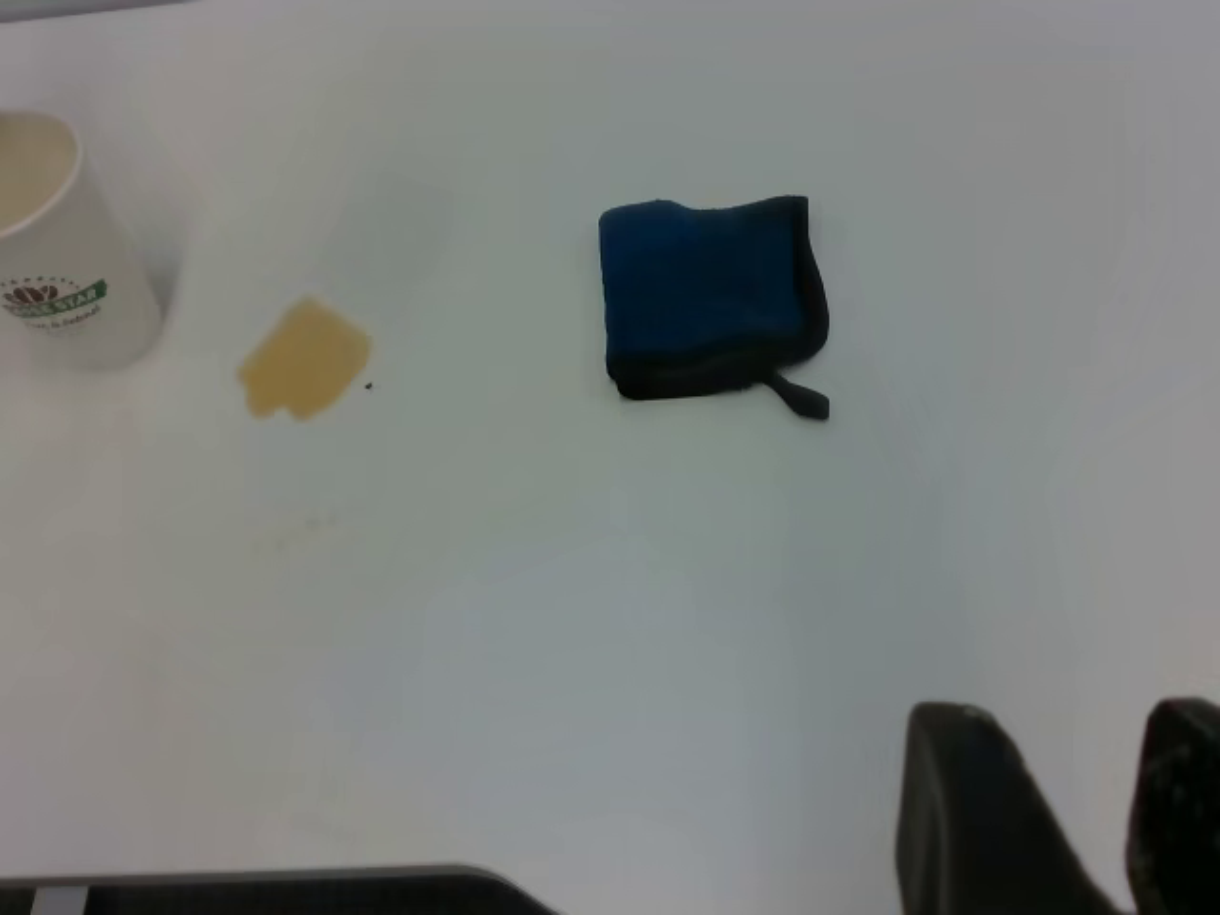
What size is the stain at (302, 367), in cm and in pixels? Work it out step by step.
True size: about 6.9 cm
Opposite edges: (261, 416), (343, 319)
Size in pixels = sqrt((343 - 261)^2 + (416 - 319)^2) = 127 px
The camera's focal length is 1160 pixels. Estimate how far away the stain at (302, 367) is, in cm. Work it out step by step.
Depth = focal length * true size / size in pixels = 1160 * 6.9 / 127 = 63.0 cm
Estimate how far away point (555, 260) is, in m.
0.62
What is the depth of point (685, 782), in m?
0.47
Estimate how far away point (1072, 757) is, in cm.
45.4
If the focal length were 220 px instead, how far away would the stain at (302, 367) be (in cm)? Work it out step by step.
Depth = focal length * true size / size in pixels = 220 * 6.9 / 127 = 12.0 cm
